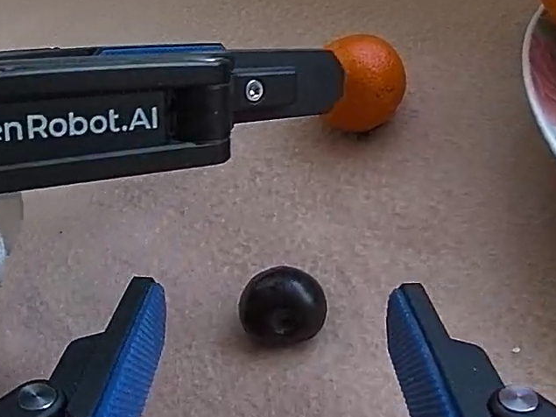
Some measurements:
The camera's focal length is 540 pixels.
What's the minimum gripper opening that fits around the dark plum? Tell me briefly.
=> Best guess: 0.025 metres.
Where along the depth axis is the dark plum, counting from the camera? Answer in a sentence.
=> The dark plum sits about 0.143 metres away.
